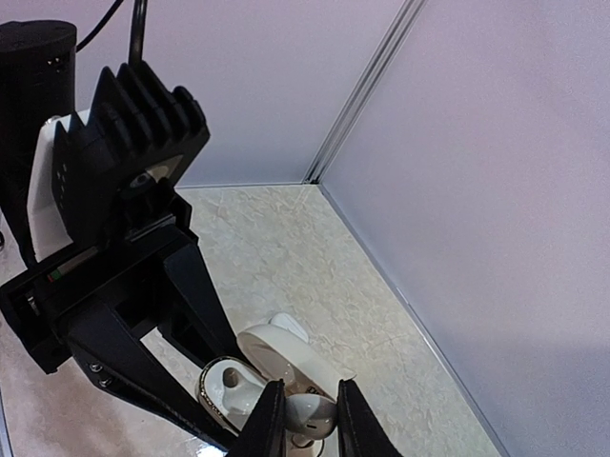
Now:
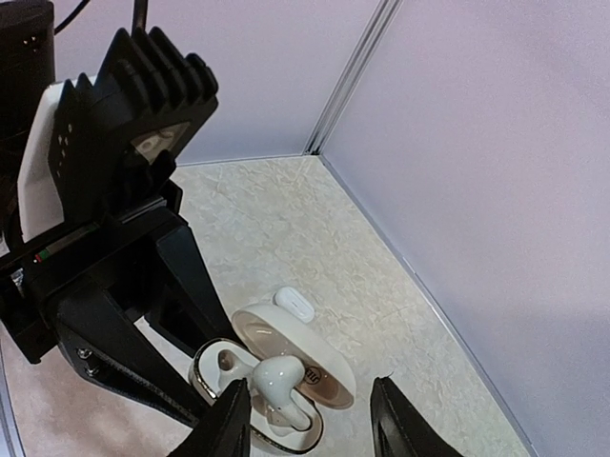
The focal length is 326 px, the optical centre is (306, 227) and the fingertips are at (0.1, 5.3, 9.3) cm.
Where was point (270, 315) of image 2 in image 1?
[272, 337]
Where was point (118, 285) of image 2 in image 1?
[128, 301]
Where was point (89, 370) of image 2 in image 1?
[101, 381]
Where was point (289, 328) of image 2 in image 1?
[290, 351]
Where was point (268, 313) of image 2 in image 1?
[270, 335]
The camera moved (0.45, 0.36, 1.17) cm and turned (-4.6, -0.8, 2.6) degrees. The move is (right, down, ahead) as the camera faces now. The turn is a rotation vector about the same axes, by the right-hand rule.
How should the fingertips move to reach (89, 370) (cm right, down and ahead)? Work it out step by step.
Same point in image 1: (101, 381)
Lens distortion: too large to triangulate
Depth by eye ≈ 10.8 cm
Right of the camera ≈ -9.3 cm
Down from the camera ≈ 6.1 cm
Offset = (right, down, depth) − fingertips = (-9.3, 6.1, 10.8) − (0.1, 5.3, 9.3) = (-9.4, 0.8, 1.5) cm
Would the fingertips close on that exact spot? no
